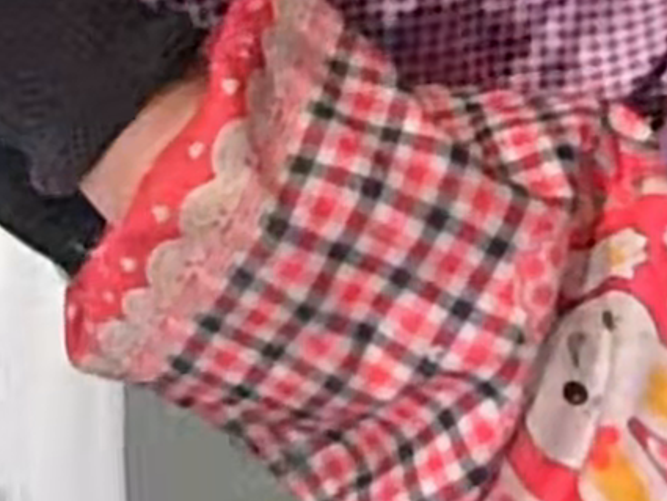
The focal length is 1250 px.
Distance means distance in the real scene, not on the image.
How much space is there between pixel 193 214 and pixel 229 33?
0.037 m

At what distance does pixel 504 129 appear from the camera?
10.52 inches

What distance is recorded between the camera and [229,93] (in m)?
0.234

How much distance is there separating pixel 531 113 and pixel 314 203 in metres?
0.061

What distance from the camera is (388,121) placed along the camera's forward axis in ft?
0.810

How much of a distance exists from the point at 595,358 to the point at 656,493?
31 mm

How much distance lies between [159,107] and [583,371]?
10.2 cm

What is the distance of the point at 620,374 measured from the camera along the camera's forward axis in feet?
0.834

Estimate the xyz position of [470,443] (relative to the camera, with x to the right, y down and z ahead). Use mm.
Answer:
(27, 39, 255)

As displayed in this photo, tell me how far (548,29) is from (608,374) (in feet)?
0.531

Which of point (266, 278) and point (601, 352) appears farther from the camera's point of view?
point (601, 352)

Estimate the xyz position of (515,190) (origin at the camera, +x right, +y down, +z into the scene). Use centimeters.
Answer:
(3.5, -1.1, 24.6)

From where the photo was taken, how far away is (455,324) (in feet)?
0.807

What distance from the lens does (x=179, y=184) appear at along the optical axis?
0.234 m

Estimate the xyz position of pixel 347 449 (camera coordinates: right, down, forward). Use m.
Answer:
(0.003, 0.044, 0.279)

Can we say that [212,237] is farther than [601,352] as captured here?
No

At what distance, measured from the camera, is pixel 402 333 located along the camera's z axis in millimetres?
246

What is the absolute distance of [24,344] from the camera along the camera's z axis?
0.744m

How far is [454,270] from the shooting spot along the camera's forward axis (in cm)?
24.4

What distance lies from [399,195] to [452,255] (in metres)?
0.016
